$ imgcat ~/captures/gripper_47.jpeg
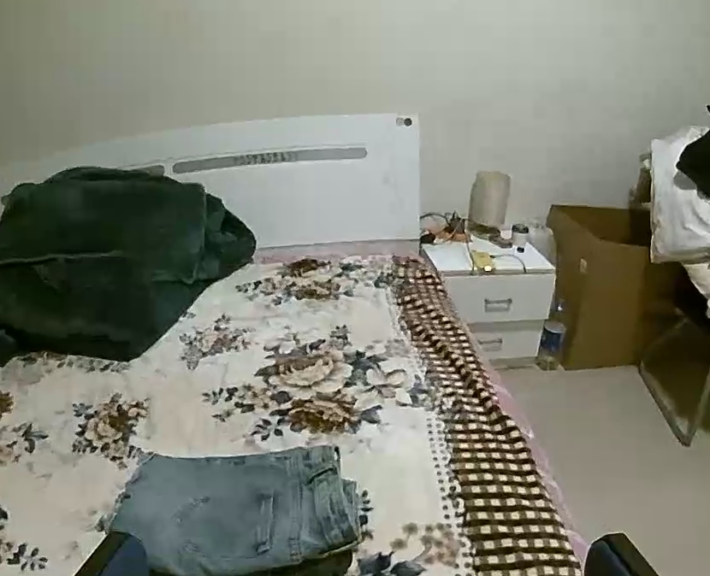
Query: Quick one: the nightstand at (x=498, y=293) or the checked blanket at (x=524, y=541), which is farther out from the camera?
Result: the nightstand
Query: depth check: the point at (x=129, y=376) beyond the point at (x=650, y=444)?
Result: no
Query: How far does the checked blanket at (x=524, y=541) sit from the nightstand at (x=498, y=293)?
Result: 124cm
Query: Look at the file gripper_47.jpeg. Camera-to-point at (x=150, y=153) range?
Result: 185cm
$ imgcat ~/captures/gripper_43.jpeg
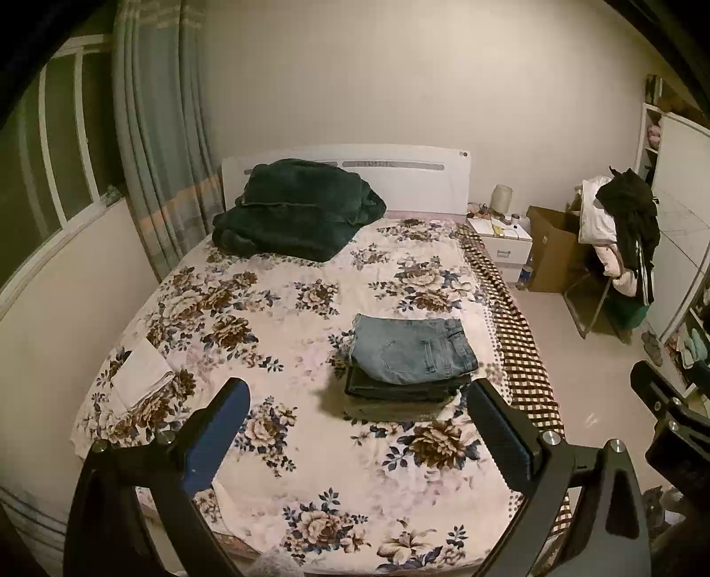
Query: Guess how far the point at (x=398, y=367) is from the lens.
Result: 64cm
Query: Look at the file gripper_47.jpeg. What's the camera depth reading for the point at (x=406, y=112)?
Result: 193cm
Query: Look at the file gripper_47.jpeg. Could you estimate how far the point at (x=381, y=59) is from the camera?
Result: 183cm
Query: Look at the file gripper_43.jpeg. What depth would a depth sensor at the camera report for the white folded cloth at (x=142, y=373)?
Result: 78cm
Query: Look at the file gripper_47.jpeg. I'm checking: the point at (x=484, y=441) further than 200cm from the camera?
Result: no
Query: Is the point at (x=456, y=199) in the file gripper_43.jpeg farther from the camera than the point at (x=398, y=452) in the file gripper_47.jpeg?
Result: yes
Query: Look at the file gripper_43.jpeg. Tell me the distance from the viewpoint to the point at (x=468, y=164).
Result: 167cm
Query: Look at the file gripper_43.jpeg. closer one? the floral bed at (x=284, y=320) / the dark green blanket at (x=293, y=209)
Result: the floral bed
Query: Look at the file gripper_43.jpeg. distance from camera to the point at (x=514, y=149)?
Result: 154cm
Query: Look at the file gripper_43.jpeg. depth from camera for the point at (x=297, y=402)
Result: 78cm
